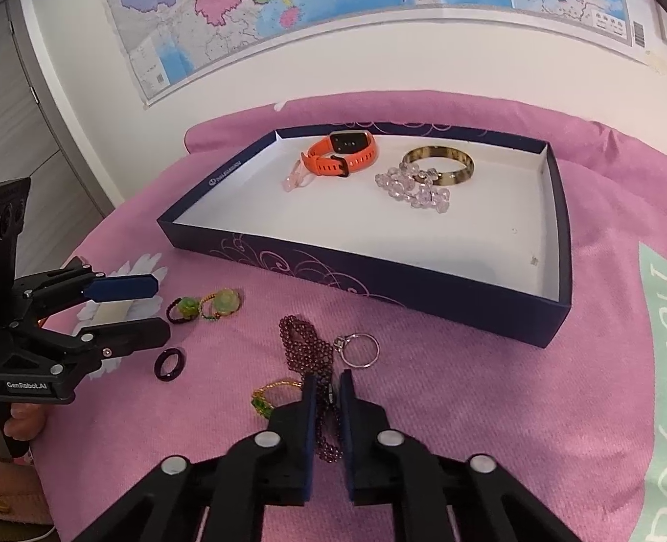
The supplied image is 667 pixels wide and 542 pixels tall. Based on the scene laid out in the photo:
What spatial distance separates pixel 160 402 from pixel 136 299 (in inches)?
4.45

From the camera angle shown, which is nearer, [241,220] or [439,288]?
[439,288]

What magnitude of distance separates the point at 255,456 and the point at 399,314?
101 mm

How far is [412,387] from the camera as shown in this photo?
117 mm

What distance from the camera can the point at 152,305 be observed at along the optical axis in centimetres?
20.0

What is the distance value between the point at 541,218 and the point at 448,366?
0.134 meters

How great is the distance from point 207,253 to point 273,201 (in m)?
0.075

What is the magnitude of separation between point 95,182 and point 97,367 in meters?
1.425

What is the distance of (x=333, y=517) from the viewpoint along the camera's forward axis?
0.275 feet

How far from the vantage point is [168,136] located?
0.639 m

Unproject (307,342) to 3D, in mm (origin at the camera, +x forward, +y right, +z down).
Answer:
(139, -12, 34)

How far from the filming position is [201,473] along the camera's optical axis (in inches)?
2.41

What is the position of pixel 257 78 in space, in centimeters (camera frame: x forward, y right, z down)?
(40.4, -11.8, -31.8)

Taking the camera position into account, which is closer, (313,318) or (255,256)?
(313,318)

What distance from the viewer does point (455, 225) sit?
18.1 centimetres

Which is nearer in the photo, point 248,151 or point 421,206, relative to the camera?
point 421,206

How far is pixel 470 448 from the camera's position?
0.092 metres

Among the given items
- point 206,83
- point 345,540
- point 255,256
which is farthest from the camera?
point 206,83

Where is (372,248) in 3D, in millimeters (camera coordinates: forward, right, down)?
(183, 24, -14)

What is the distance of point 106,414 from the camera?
0.136m

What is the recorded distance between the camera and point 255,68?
1.281 ft

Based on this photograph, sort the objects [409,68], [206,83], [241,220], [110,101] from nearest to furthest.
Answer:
[241,220] → [409,68] → [206,83] → [110,101]

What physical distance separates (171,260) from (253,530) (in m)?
0.243
